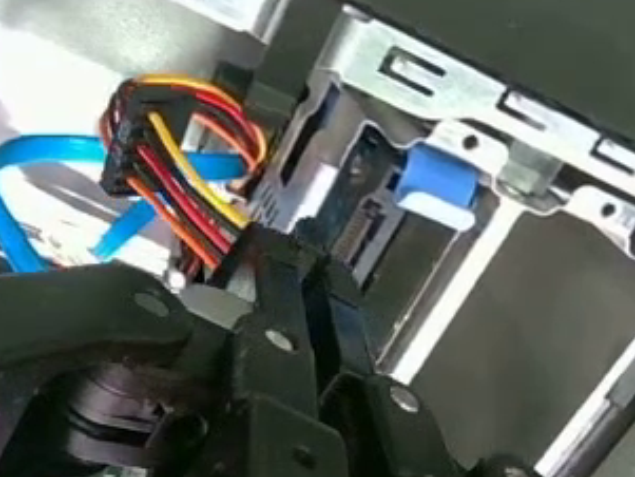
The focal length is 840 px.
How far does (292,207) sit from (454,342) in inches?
5.21

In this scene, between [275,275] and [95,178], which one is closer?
[275,275]

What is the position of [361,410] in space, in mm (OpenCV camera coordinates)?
(7, 26, 125)

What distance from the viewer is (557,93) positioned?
0.523 ft

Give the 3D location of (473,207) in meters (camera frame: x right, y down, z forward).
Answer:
(0.033, -0.006, 0.186)

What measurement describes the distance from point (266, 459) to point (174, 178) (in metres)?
0.10

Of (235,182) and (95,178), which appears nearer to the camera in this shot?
(235,182)

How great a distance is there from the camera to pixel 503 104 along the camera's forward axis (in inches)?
6.44

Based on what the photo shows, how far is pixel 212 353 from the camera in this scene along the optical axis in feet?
0.39

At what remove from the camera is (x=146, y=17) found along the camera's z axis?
309mm

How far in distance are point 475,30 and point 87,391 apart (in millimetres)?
93

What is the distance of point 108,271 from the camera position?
111mm

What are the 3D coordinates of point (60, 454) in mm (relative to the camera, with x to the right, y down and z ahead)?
(-33, 27, 101)

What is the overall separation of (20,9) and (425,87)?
0.646ft

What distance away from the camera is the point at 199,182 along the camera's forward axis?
0.17m

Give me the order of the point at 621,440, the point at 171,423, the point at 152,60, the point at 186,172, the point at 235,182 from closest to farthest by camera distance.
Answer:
the point at 171,423 < the point at 186,172 < the point at 621,440 < the point at 235,182 < the point at 152,60

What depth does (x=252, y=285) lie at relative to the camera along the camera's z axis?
0.474 ft

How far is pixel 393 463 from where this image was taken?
0.355 ft

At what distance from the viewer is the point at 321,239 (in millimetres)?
189

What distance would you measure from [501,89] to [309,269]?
48 millimetres

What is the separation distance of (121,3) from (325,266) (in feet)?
0.61

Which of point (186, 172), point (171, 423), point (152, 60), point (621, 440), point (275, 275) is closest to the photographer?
point (171, 423)

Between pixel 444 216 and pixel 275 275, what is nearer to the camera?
pixel 275 275
